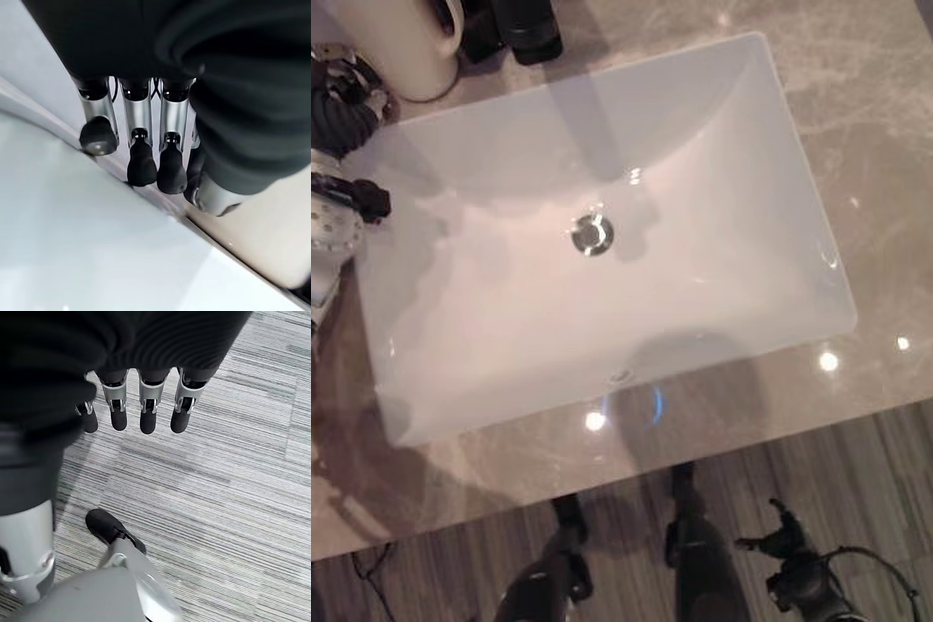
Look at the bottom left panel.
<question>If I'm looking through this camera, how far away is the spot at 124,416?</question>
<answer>around 17.5 centimetres</answer>
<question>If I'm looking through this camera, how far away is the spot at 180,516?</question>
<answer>around 57.0 centimetres</answer>
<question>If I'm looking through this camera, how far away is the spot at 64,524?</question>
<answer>around 54.0 centimetres</answer>
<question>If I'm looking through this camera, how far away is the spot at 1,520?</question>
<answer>around 6.3 centimetres</answer>
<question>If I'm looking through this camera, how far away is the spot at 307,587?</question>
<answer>around 54.1 centimetres</answer>
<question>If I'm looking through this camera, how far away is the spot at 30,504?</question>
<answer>around 6.7 centimetres</answer>
